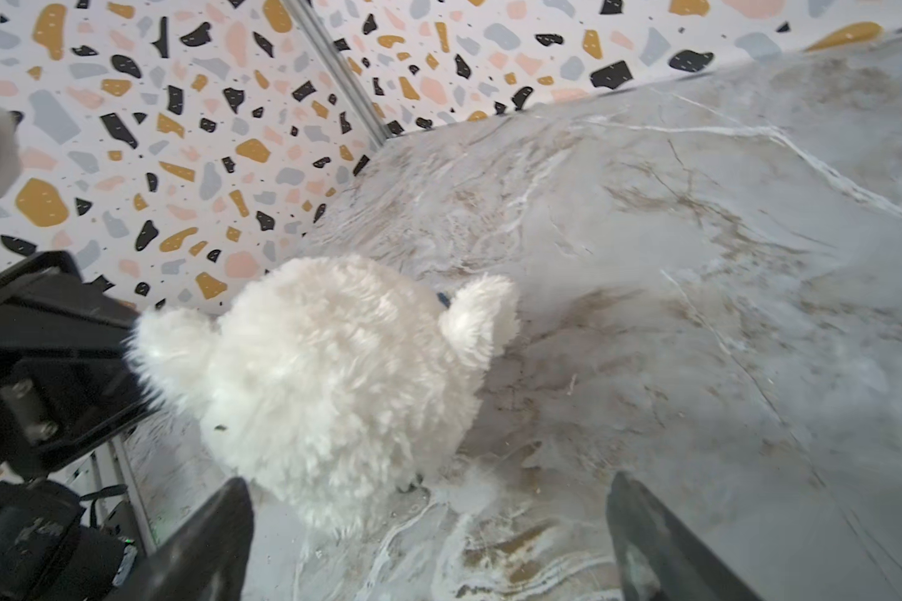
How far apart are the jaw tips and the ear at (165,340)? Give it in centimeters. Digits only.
11.3
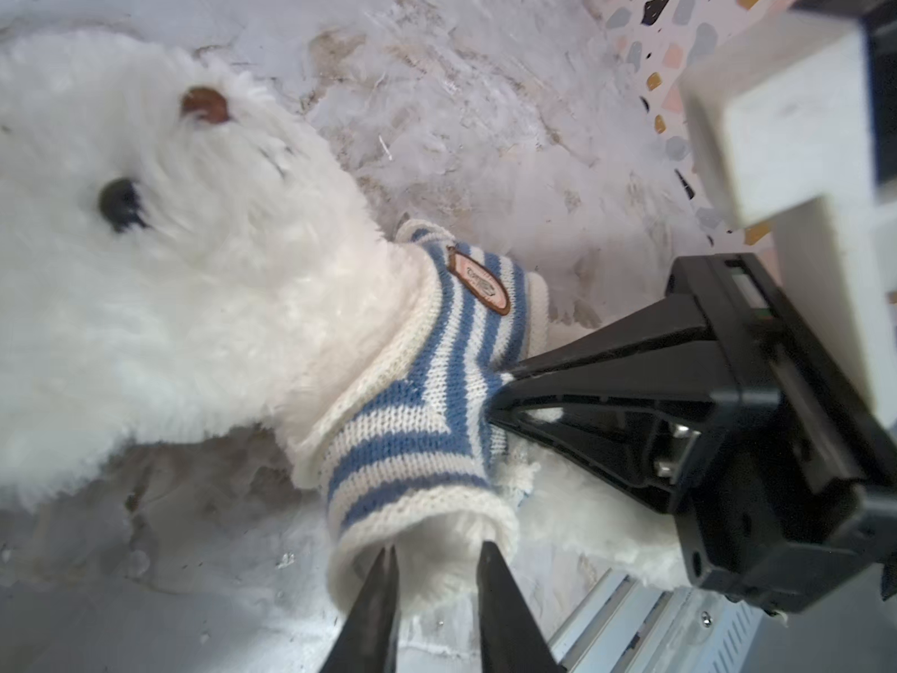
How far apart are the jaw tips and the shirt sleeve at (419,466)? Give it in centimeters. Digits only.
2.6
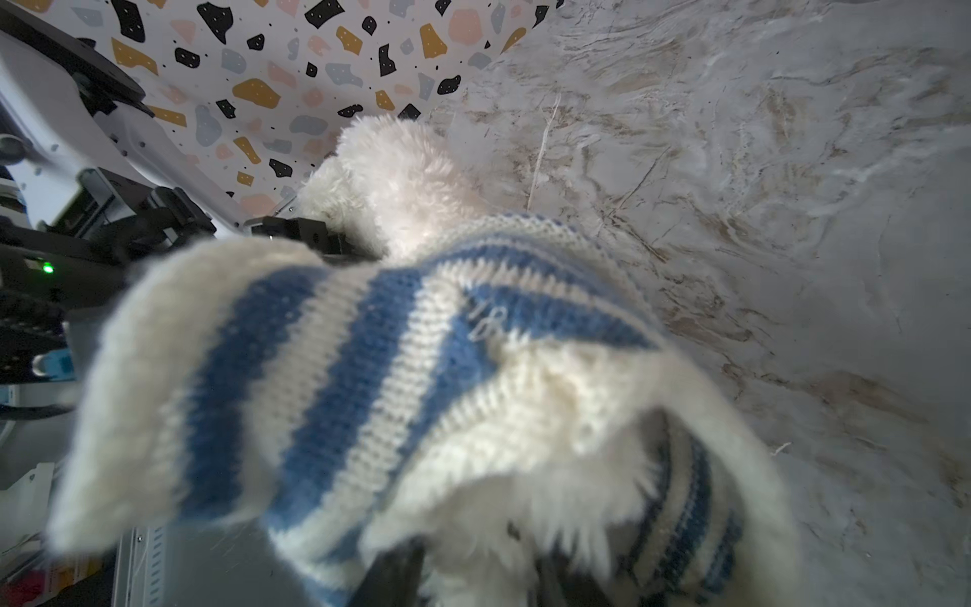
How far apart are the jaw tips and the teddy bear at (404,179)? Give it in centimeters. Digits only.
12.9
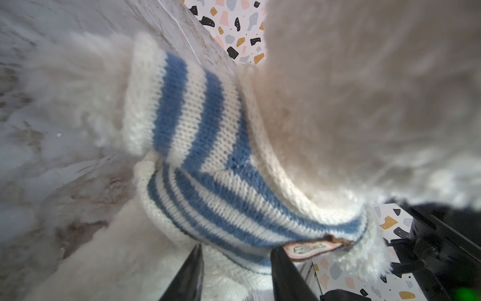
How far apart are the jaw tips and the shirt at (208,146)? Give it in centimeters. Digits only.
6.4
